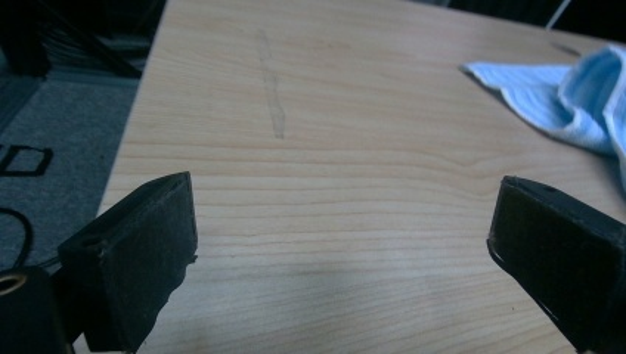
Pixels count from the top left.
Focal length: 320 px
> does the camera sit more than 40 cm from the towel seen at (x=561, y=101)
No.
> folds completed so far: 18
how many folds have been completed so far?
18 folds
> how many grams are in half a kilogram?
500 grams
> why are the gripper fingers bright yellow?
they aren't yellow, they're black.
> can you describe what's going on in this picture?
a light wooden surface fills most of the view, with a blue cloth lying at the right side. two black gripper fingers poke in from the lower left and lower right. there's a dark floor area with some black bits and cables off to the left.
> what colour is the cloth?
light blue
